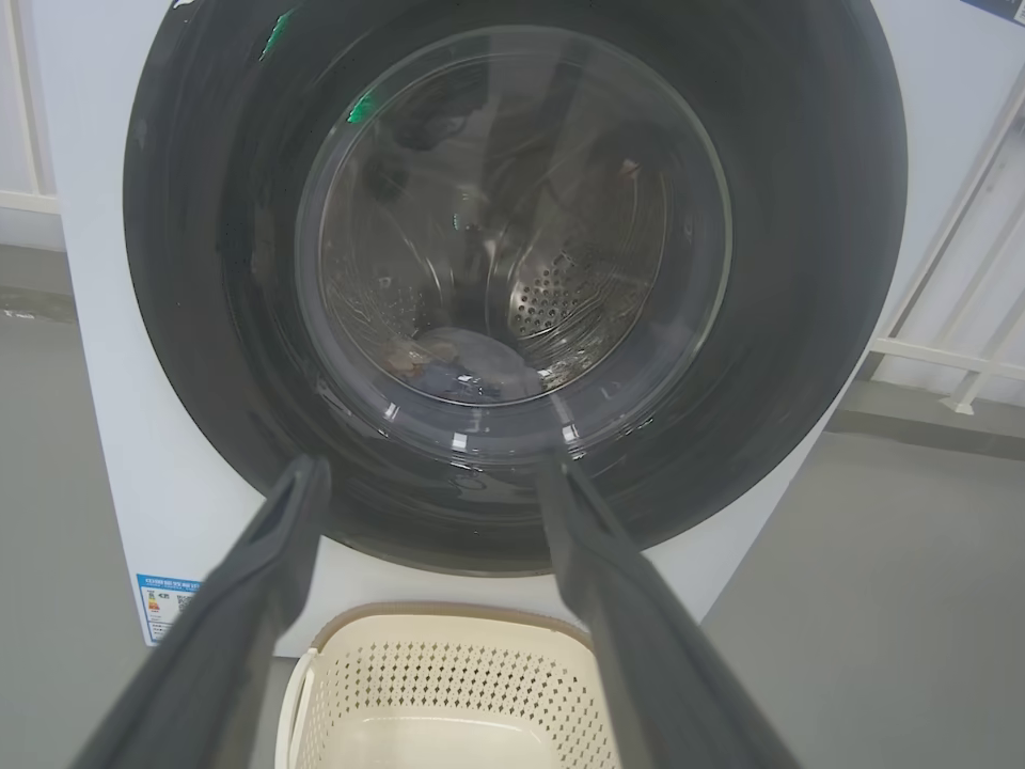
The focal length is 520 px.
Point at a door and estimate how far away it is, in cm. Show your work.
Position in the image: (211, 268)
Endpoints: (133, 288), (886, 288)
Apparent size = 886 - 133 = 753 px
Real size ≈ 44.1 cm
Depth = focal length × real size / apparent size = 520 × 44.1 / 753 = 30.5 cm
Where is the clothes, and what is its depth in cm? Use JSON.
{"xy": [462, 364], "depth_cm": 40.6}
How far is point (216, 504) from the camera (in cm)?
42.5
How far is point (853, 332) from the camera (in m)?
0.314
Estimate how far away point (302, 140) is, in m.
0.296
